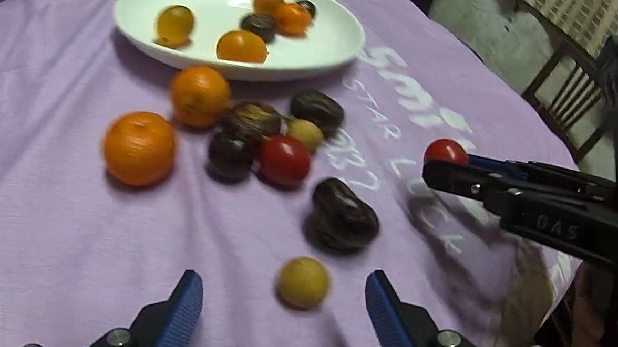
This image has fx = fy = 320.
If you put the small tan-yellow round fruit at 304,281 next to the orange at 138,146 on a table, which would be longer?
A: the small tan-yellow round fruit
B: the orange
B
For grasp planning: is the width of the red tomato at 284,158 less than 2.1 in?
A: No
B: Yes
B
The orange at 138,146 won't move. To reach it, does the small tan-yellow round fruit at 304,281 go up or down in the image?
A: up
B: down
A
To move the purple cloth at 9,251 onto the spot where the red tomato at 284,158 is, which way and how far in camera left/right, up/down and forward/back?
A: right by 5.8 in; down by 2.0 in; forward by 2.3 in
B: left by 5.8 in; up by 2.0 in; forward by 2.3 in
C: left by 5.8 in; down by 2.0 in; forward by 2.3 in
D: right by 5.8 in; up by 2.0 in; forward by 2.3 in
D
